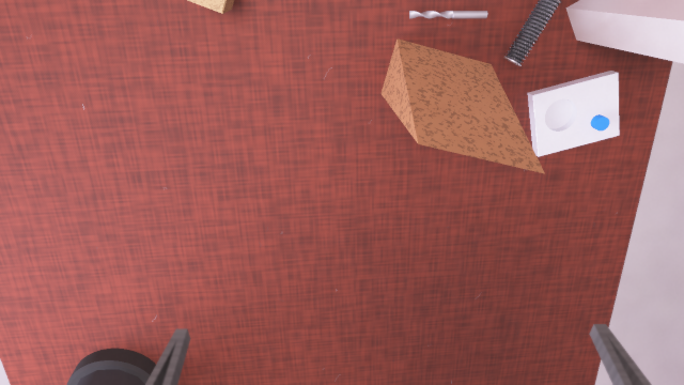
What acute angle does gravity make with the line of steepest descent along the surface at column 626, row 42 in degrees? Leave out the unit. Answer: 0
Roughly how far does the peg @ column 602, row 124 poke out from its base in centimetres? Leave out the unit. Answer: 0.7
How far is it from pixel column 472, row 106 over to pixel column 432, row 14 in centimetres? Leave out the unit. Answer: 9.2
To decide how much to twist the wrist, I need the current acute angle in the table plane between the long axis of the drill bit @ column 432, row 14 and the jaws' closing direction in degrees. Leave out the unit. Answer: 1
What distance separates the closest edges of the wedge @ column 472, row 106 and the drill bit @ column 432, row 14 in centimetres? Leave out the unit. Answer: 1.7
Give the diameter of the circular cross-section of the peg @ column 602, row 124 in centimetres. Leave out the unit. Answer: 1.2
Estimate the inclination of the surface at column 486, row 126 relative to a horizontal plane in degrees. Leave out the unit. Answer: 72
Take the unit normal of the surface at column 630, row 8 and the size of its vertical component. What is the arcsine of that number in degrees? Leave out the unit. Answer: 0
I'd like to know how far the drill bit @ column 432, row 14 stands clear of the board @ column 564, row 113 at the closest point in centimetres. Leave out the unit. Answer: 7.4
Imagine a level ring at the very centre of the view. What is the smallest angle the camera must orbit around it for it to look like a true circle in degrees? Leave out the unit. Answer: 24
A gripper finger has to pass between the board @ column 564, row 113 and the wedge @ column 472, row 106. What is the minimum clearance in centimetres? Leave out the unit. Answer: 4.0
